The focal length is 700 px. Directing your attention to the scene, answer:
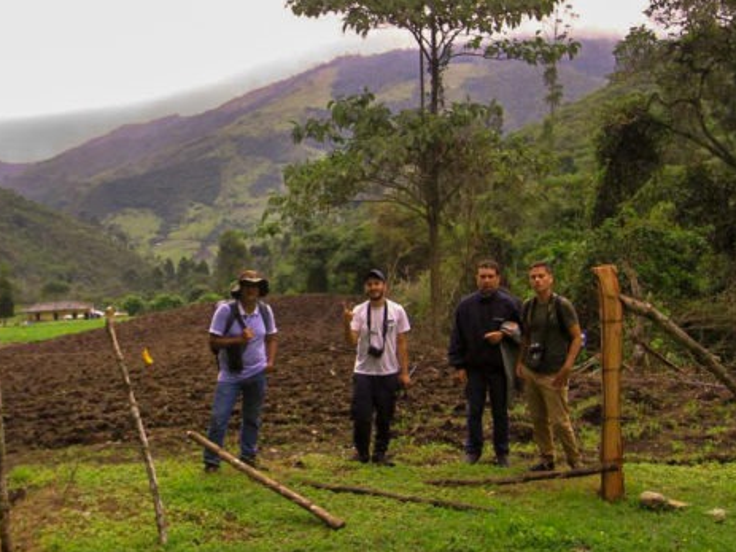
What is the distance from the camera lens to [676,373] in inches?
424

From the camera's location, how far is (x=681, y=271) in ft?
51.6

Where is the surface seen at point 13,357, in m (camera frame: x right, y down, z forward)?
(-13.39, 3.06, 25.62)

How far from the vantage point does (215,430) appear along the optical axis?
6.90m

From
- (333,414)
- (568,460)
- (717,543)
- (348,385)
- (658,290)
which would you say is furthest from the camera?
(658,290)

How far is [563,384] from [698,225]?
518 inches

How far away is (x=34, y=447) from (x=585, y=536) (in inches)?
289

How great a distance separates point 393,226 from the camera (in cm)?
3409

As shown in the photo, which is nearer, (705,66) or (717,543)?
(717,543)

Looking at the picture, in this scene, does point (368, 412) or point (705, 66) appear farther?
point (705, 66)

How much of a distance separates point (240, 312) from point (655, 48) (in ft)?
49.6

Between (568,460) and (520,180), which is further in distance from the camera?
(520,180)

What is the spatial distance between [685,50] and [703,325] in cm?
806

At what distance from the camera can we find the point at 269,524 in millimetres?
5644

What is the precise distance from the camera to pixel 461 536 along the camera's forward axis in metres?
5.26

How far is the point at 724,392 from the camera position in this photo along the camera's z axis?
10.6 metres

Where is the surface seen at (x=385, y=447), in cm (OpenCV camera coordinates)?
(18, 182, 745)

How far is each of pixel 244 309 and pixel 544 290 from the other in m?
2.86

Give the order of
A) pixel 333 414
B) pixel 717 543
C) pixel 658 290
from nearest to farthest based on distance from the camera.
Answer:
pixel 717 543 < pixel 333 414 < pixel 658 290

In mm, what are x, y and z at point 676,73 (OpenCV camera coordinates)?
(7571, -4976, 18173)

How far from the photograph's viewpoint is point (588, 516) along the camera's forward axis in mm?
5641

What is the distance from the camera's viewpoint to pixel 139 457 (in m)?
8.31

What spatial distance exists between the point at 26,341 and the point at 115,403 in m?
28.5
